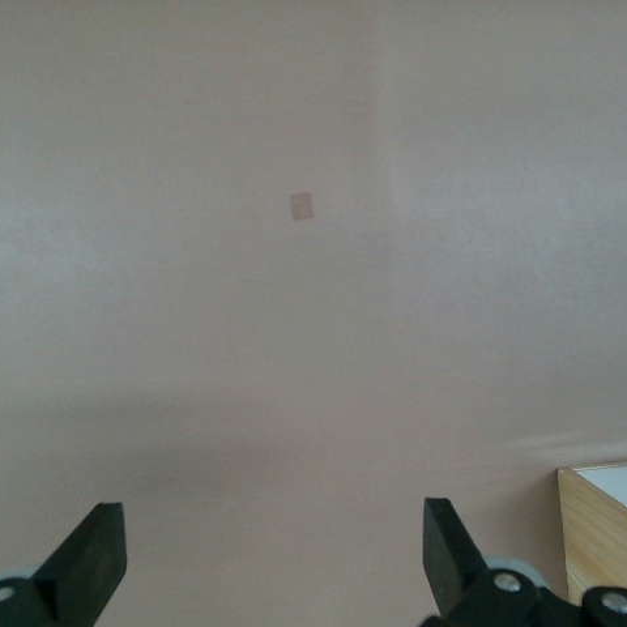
Operator: The box at 619,537: how do the jaws need to move on all three axes to get there? Reply in plain English.
Robot: That's 292 millimeters to the right, 160 millimeters down and 277 millimeters forward.
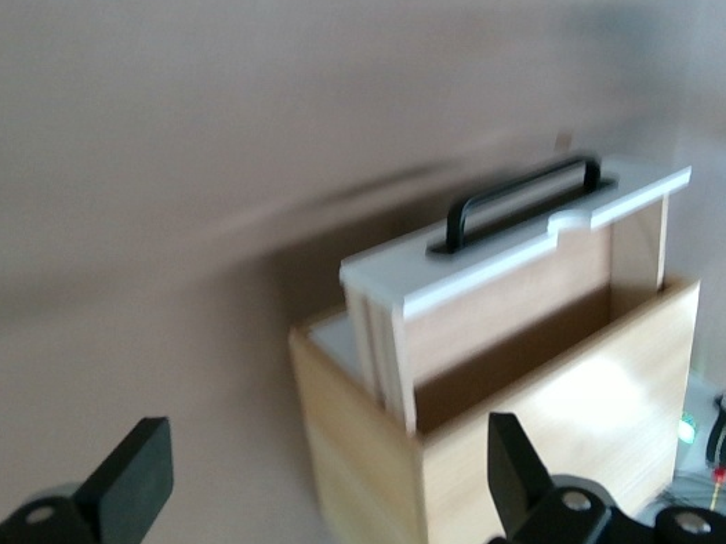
Operator: The drawer at 514,251: how do the jaws need to move on all three axes to get there? Reply in plain English.
Robot: That's 114 millimeters to the right, 23 millimeters up and 215 millimeters forward.
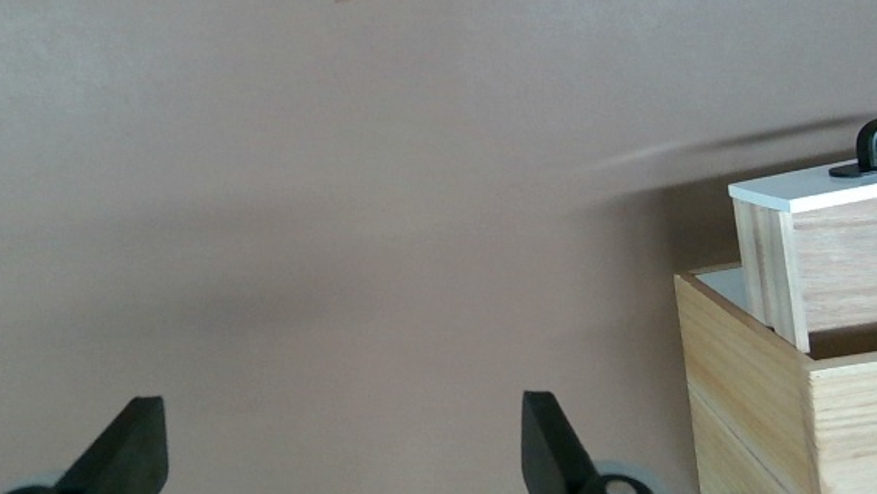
Operator: The box at 769,404: how do the jaws need to move on all three axes to get there? Reply in plain English.
Robot: That's 289 millimeters to the right, 126 millimeters down and 260 millimeters forward.
